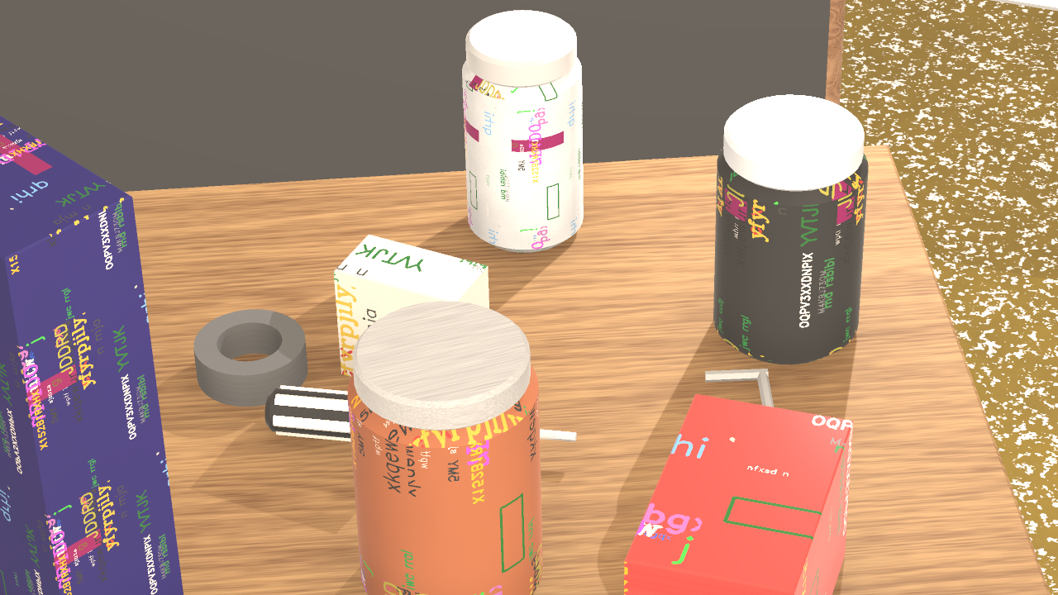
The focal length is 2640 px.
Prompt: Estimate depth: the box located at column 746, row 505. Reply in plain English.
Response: The depth is 1091 millimeters.

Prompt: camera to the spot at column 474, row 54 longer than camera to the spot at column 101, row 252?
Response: Yes.

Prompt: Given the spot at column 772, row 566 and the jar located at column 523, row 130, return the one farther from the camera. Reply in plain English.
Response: Looks like the jar located at column 523, row 130.

